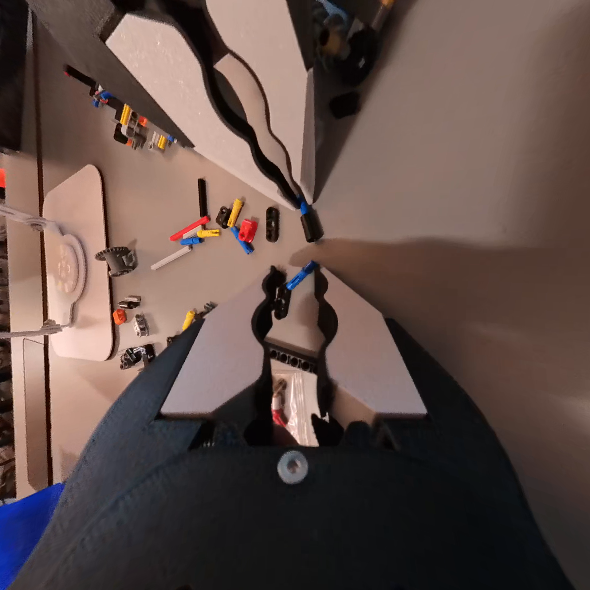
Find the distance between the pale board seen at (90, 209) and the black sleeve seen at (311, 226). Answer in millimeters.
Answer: 289 mm
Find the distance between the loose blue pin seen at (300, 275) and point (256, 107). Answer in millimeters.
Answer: 125 mm
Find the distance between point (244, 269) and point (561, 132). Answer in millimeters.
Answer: 174 mm
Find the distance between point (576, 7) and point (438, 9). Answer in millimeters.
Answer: 53 mm
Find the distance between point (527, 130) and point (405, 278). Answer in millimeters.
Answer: 78 mm
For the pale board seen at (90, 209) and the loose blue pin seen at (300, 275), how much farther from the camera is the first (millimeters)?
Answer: 133 mm
